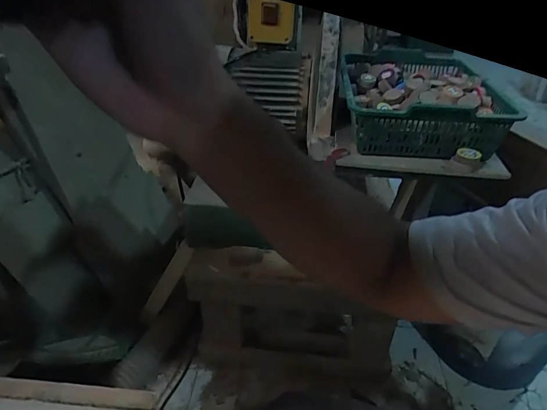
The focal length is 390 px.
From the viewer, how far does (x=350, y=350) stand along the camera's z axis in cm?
89.8

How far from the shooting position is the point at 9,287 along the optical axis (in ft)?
2.849

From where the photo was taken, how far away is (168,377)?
94.0 centimetres

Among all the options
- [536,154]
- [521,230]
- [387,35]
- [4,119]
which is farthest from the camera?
[387,35]

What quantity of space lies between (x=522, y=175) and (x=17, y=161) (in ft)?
3.591

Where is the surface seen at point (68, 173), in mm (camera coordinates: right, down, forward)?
(-510, -79, 967)

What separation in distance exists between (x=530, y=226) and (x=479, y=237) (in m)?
0.033

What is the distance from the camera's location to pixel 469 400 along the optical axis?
35.38 inches

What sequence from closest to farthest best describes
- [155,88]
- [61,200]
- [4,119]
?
[155,88] < [4,119] < [61,200]

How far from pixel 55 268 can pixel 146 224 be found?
28.0cm

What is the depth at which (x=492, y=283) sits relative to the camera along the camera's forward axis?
0.278 metres

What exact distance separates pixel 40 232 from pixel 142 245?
253 mm

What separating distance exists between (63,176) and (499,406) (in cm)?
117.7

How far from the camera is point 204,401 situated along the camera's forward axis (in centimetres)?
88.0

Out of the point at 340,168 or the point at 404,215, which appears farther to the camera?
the point at 404,215

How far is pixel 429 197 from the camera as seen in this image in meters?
0.745

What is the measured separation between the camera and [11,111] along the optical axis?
853 millimetres

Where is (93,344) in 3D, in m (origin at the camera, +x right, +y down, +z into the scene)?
(-0.403, 0.313, 0.870)

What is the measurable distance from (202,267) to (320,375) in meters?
0.382

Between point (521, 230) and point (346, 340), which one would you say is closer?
point (521, 230)

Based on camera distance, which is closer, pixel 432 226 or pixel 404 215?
pixel 432 226

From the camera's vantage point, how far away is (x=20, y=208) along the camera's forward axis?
0.888 meters

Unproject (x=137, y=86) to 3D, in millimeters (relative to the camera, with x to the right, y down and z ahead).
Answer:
(-66, -57, 189)
